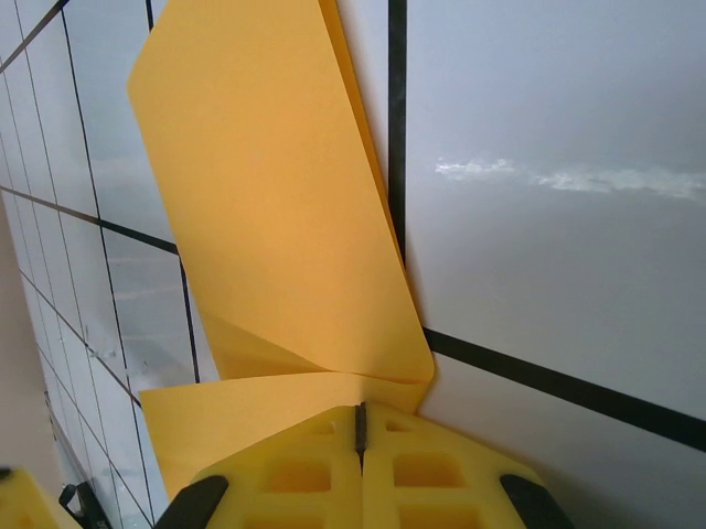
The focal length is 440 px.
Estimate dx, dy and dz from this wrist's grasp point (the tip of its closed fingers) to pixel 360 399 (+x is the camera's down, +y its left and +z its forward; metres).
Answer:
(-0.006, 0.000, 0.002)

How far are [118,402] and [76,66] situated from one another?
0.651 ft

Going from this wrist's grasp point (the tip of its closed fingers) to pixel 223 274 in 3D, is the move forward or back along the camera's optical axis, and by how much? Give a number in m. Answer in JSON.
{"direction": "forward", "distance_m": 0.036}

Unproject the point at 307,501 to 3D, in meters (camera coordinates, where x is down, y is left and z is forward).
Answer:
(0.031, 0.006, 0.058)

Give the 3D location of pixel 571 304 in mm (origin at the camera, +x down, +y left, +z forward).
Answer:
(5, -30, 59)

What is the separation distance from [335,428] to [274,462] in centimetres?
1.4

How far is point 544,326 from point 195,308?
12.4 cm

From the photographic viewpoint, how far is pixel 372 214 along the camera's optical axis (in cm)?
8.1

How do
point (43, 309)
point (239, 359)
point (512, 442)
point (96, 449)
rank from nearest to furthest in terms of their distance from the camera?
1. point (512, 442)
2. point (239, 359)
3. point (96, 449)
4. point (43, 309)

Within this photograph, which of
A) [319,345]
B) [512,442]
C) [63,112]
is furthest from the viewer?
[63,112]

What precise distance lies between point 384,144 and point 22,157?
395 millimetres

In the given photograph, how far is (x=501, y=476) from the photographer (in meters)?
0.062

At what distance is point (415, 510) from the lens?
0.190 ft

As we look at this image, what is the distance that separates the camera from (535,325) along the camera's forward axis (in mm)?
64

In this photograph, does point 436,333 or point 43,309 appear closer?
point 436,333

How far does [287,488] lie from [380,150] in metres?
0.061

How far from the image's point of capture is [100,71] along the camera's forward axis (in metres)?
0.175

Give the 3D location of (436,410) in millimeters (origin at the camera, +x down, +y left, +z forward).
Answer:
(26, -16, 81)

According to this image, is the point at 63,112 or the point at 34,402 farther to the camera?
the point at 34,402

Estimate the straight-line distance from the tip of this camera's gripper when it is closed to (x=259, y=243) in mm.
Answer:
51

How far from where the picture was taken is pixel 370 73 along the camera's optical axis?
7.6 centimetres

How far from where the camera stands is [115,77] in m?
0.166

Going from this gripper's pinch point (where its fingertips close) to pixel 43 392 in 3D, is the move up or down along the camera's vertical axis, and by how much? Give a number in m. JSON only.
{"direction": "down", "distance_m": 0.141}

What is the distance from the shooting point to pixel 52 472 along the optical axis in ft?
2.146

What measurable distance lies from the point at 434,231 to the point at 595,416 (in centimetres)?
3.6

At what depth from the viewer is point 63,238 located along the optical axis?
301mm

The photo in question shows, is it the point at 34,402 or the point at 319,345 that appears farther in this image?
the point at 34,402
